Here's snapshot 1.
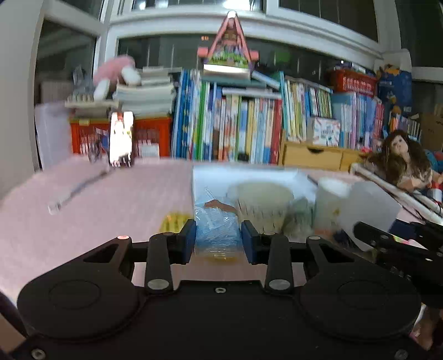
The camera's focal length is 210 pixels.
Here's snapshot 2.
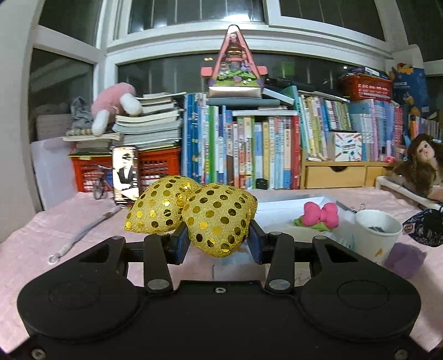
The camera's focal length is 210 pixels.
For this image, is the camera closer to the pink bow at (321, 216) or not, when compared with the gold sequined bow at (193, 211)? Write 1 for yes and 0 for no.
0

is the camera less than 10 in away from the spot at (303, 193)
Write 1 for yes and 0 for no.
0

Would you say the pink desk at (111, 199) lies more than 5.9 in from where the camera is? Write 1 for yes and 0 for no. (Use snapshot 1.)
1

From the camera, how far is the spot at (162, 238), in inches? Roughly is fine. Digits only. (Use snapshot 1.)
4

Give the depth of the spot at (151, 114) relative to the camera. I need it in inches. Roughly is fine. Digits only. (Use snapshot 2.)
22

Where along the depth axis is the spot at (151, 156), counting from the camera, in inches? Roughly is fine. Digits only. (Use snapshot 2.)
22

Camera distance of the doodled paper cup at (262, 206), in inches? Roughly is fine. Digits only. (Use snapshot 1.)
9

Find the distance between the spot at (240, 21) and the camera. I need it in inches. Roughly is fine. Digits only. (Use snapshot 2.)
26

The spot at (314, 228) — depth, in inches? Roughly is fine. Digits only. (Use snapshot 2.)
11

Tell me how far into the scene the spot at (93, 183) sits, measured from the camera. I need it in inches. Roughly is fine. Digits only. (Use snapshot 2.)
23

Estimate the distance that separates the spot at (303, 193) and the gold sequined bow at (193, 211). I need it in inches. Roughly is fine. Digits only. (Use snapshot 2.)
20

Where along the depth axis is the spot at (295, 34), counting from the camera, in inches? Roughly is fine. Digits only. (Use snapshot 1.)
27

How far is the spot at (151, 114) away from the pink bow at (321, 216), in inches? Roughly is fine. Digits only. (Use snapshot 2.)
20

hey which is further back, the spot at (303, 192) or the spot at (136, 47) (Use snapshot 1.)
spot at (136, 47)

